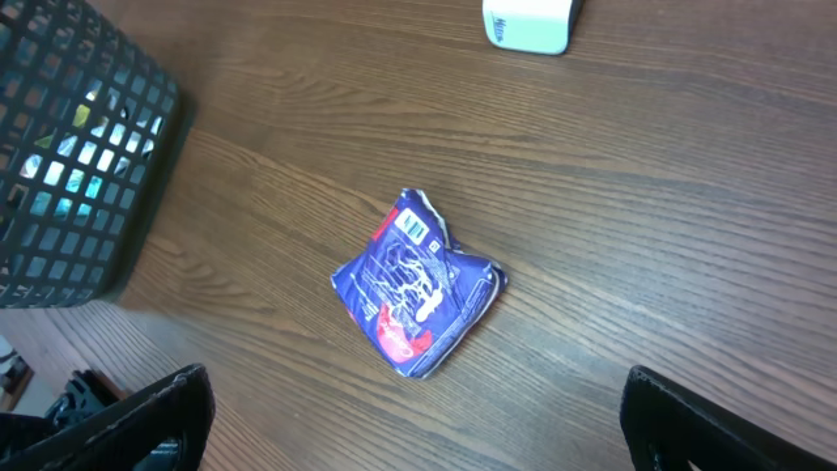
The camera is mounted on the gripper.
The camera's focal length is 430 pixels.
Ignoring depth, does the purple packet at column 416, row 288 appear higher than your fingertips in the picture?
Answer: yes
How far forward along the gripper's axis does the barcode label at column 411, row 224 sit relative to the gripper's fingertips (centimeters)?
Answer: 28.4 centimeters
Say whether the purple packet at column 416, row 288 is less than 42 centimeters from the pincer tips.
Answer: yes
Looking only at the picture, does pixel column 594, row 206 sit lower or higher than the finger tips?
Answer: higher
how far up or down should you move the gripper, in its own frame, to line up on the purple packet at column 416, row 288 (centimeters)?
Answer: 12.4 centimeters down
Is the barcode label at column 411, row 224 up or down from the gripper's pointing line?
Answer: down
